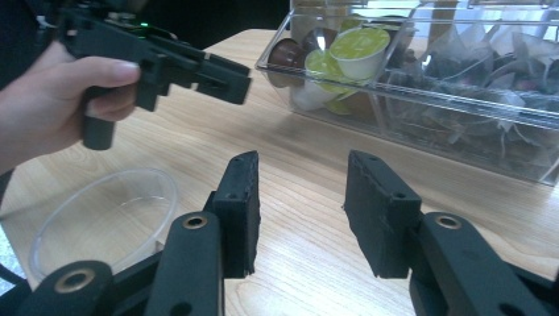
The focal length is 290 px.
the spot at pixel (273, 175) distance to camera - 28.3 centimeters
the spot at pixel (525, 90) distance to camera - 19.3 centimeters
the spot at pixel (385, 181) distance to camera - 8.2 centimeters
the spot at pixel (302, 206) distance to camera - 24.8 centimeters
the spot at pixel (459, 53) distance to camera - 23.6 centimeters
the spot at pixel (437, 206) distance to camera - 22.5 centimeters
